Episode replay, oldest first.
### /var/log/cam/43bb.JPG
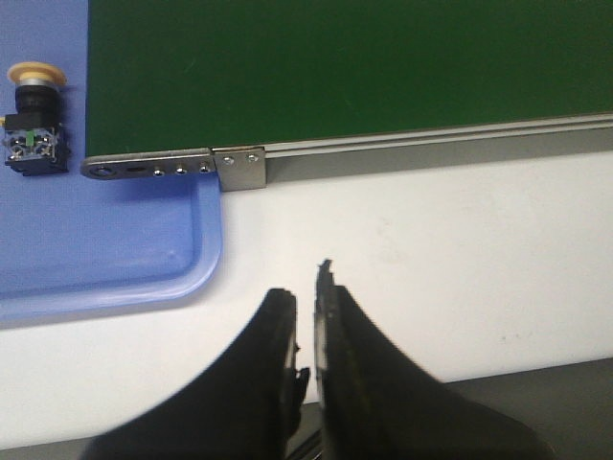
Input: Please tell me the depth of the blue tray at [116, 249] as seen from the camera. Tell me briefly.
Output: It's 33.6 cm away.
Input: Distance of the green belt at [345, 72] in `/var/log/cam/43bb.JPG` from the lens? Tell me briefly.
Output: Around 32.5 cm.
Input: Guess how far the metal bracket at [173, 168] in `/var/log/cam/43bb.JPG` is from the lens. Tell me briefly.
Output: The camera is 30.2 cm from the metal bracket at [173, 168] in `/var/log/cam/43bb.JPG`.
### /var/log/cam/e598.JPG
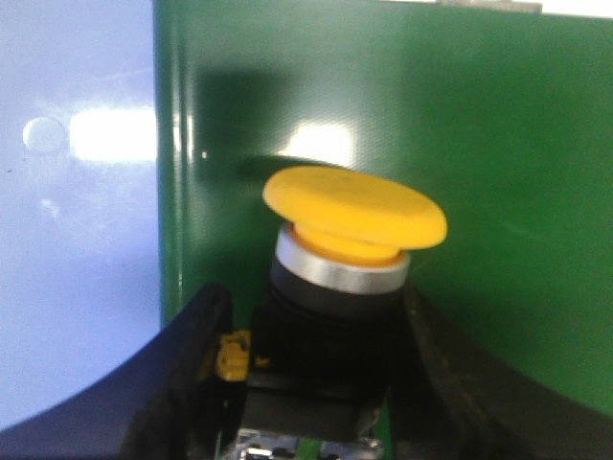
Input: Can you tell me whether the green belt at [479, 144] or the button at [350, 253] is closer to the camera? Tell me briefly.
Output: The button, by the look of it.
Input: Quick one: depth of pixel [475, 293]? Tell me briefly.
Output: Approximately 15.7 cm.
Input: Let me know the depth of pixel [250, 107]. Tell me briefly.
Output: That's 13.7 cm.
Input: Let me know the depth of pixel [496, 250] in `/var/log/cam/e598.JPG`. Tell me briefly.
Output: Estimated at 15.5 cm.
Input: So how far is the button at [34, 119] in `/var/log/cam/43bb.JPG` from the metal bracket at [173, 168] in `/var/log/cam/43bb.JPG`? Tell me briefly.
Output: ~11.2 cm
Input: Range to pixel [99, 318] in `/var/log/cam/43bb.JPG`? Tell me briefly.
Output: I'd say 31.3 cm.
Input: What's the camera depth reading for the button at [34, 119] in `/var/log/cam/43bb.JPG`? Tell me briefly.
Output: It's 32.8 cm away.
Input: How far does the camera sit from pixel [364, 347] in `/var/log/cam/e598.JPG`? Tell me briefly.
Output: The camera is 10.6 cm from pixel [364, 347] in `/var/log/cam/e598.JPG`.
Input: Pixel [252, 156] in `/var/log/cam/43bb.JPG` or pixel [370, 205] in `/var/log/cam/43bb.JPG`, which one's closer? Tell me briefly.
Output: Closer: pixel [252, 156] in `/var/log/cam/43bb.JPG`
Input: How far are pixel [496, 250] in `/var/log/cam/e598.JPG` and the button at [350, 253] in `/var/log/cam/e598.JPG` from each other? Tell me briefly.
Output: Around 7.3 cm.
